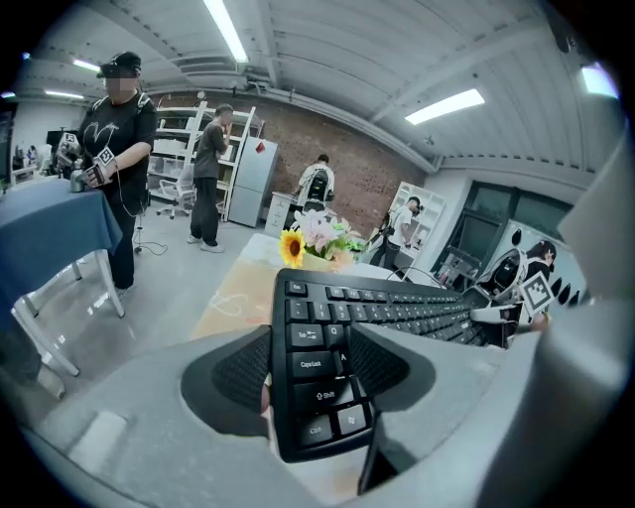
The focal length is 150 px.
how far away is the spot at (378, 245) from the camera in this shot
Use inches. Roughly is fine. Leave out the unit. 99
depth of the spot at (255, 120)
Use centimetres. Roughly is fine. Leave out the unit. 206
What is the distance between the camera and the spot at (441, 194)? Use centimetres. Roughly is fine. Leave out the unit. 252
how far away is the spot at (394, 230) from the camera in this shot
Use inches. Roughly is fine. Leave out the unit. 88
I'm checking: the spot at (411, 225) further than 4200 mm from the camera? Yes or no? no
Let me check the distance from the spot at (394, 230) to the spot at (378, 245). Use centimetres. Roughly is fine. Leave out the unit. 39
